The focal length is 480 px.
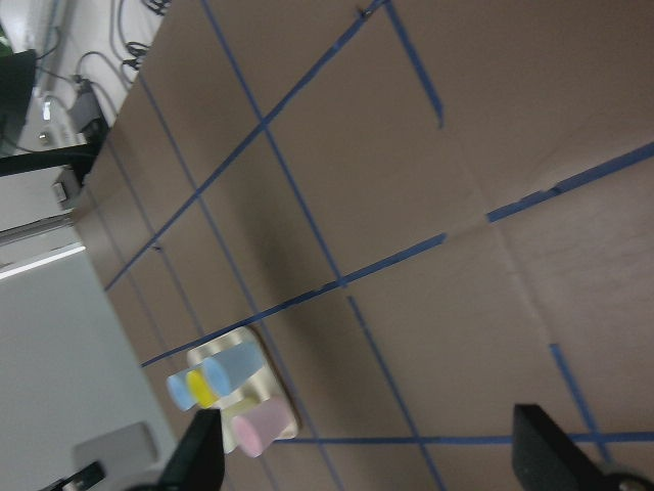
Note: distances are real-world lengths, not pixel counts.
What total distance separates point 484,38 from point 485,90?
43mm

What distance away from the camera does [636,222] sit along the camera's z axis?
37.3 centimetres

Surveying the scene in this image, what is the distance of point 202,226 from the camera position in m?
0.839

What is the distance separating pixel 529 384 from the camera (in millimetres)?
490

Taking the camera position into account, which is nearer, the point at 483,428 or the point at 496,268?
the point at 496,268

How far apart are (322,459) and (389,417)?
230 millimetres

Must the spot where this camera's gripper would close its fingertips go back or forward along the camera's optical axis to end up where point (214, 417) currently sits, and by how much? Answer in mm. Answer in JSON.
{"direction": "back", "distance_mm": 22}

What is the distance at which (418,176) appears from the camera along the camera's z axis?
0.496m

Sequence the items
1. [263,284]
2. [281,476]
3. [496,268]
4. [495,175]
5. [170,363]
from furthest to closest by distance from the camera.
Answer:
[170,363], [281,476], [263,284], [496,268], [495,175]

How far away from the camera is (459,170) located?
0.462 metres

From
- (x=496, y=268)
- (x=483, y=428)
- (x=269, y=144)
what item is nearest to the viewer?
(x=496, y=268)

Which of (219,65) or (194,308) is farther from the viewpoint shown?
(194,308)

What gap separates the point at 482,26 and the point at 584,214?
180 mm

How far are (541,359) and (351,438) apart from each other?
378 mm

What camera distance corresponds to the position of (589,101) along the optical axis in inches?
14.41

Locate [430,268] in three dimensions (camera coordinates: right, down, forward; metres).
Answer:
(0.112, 0.025, 0.526)

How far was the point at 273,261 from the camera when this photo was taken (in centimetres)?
72.9

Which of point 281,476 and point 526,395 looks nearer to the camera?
point 526,395

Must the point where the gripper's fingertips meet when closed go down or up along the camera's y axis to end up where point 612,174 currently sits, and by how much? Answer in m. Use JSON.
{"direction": "up", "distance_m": 0.114}

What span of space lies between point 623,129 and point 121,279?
115.7 centimetres

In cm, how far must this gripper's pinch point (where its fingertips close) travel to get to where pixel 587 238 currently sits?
32.5

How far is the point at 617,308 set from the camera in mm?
405

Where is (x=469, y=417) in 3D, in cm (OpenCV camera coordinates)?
(16.6, 20.4, 56.3)

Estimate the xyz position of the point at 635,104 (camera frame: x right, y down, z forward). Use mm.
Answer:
(224, -103, 347)

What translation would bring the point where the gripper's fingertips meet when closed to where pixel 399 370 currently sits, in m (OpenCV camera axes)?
(0.079, 0.105, 0.459)

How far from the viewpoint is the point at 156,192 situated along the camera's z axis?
0.917 m

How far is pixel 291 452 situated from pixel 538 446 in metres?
0.847
